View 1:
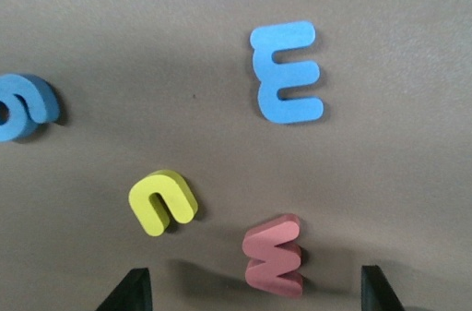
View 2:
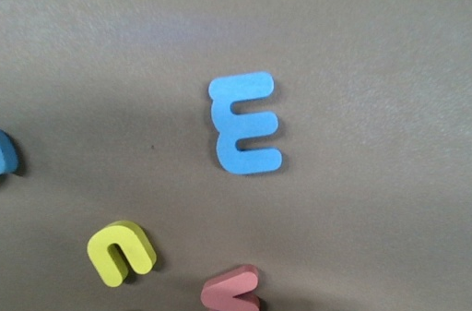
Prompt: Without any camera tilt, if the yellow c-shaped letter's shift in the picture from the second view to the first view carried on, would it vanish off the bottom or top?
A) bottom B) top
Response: B) top

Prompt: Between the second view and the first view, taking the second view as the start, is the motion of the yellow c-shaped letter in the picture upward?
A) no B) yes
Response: B) yes

